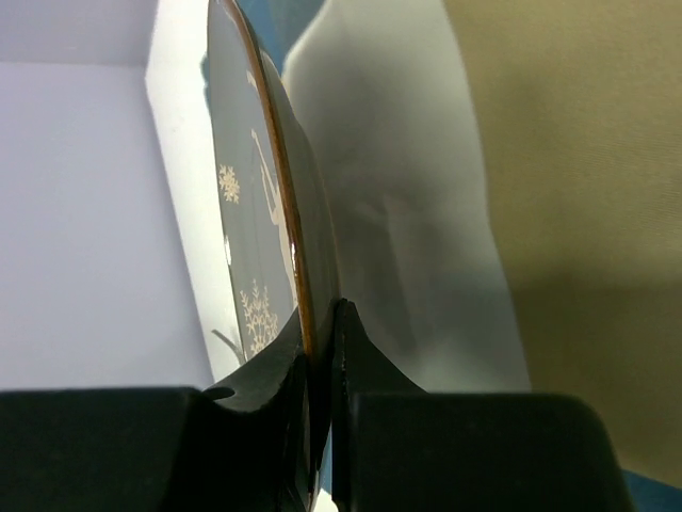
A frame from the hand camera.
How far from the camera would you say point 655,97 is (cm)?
9.2 centimeters

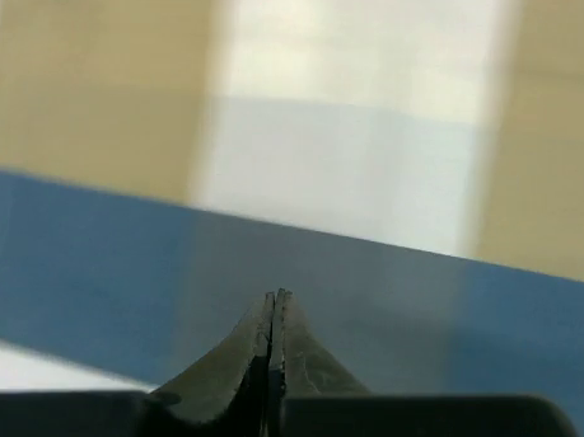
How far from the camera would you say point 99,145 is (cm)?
27.3 centimeters

